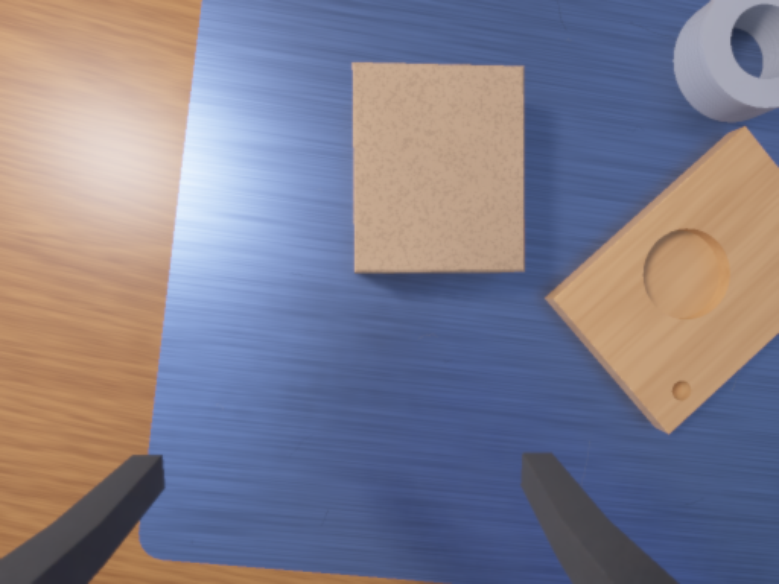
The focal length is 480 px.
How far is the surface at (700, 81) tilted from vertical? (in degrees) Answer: 0
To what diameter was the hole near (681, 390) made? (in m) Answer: 0.009
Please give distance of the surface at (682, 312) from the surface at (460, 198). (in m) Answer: 0.123
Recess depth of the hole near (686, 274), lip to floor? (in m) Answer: 0.007
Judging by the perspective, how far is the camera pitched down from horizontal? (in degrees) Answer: 86
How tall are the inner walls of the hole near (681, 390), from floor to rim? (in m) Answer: 0.006
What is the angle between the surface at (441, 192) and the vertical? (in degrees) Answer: 90
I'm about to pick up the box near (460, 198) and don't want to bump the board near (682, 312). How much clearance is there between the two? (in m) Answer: 0.024
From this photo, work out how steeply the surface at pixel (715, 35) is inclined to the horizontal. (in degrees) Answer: 0
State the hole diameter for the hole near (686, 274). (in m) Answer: 0.041
